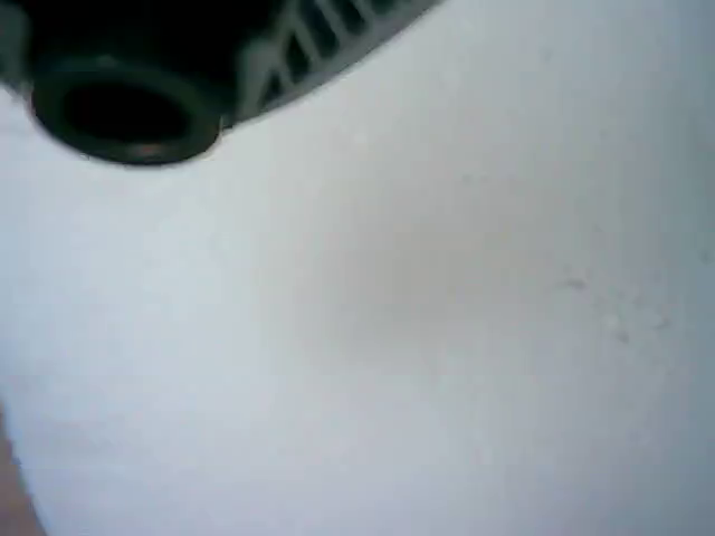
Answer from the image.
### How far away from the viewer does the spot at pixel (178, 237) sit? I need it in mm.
225 millimetres

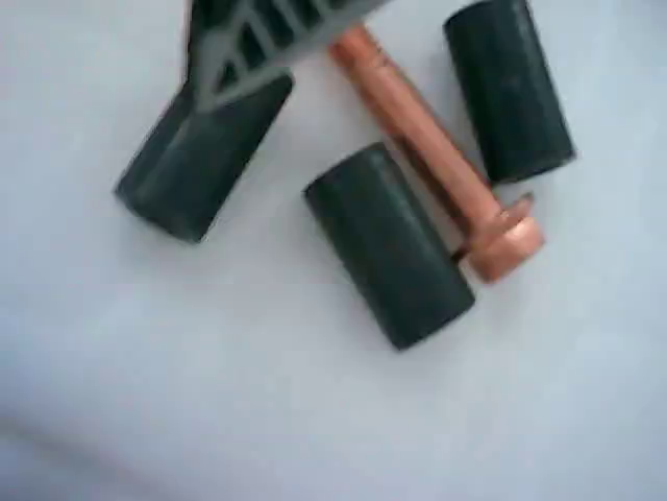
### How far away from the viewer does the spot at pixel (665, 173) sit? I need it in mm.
193 millimetres

